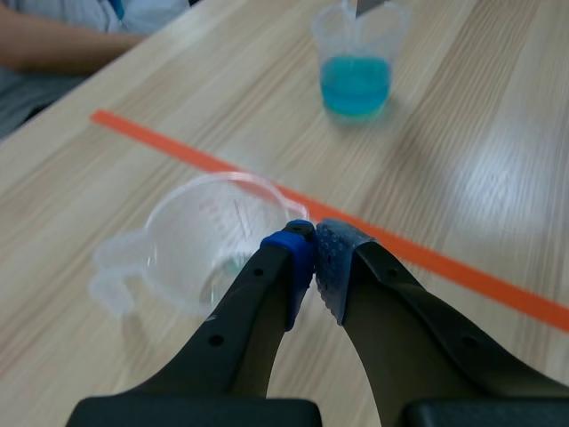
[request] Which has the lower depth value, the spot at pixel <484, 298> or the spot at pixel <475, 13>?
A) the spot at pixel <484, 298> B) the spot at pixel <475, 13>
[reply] A
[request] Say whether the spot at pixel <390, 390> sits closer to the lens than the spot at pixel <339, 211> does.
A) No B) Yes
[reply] B
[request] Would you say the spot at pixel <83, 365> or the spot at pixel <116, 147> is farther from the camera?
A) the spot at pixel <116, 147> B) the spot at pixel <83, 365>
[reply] A
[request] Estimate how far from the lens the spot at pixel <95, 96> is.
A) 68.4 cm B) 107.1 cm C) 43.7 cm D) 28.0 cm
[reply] C
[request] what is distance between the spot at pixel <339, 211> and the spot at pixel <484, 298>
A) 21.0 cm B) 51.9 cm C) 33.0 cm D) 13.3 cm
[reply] D
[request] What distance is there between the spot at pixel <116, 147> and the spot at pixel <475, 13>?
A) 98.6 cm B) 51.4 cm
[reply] B
